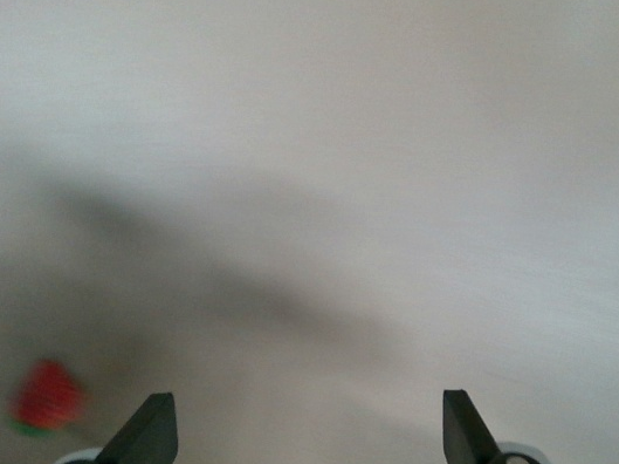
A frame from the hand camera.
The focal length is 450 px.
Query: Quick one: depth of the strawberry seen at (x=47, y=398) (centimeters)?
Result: approx. 26 centimeters
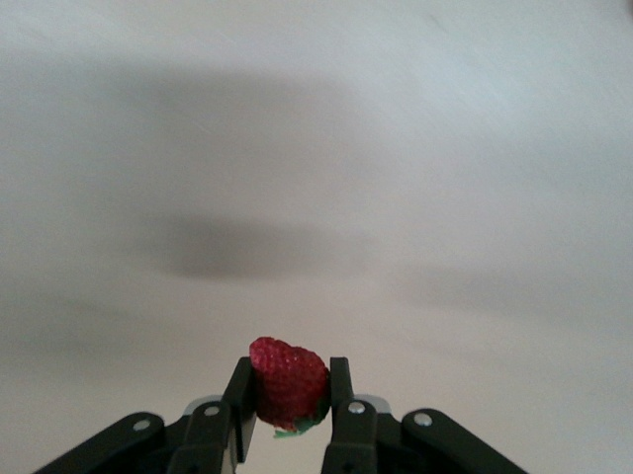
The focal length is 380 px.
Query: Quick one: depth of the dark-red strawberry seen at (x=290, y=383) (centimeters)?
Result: approx. 14 centimeters
